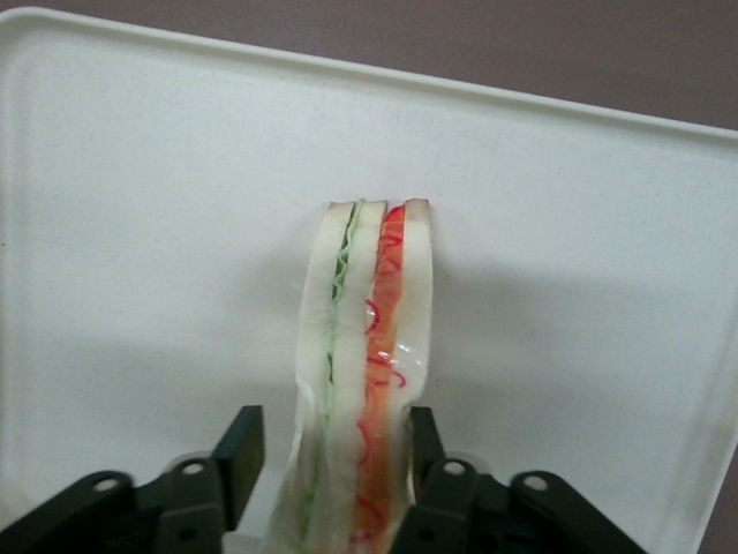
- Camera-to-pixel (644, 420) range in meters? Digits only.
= 0.24
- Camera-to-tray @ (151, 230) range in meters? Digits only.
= 0.21
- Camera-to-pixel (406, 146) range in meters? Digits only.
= 0.21
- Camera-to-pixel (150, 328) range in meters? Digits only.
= 0.22
